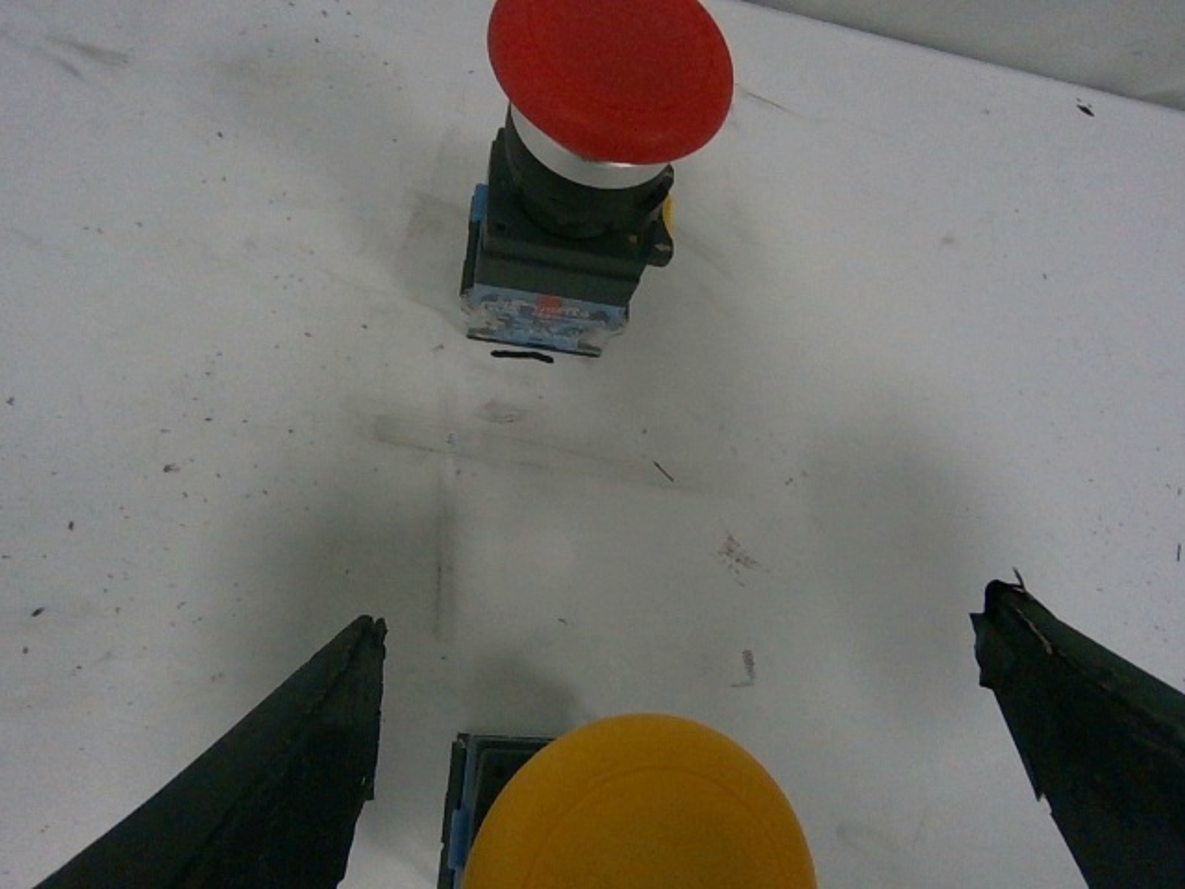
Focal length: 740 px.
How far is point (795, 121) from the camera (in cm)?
22.3
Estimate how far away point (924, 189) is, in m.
0.23
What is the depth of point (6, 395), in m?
0.15
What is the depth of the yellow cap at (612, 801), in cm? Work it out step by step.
Physical span ~ 3.2 cm
Edges: (497, 801), (785, 801)
Span in pixels = 785 - 497 = 288 px
Depth = focal length * physical span / span in pixels = 740 * 3.2 / 288 = 8.2 cm
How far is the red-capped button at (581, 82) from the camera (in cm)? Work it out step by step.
Physical span ~ 3.6 cm
Edges: (500, 82), (732, 82)
Span in pixels = 732 - 500 = 232 px
Depth = focal length * physical span / span in pixels = 740 * 3.6 / 232 = 11.5 cm
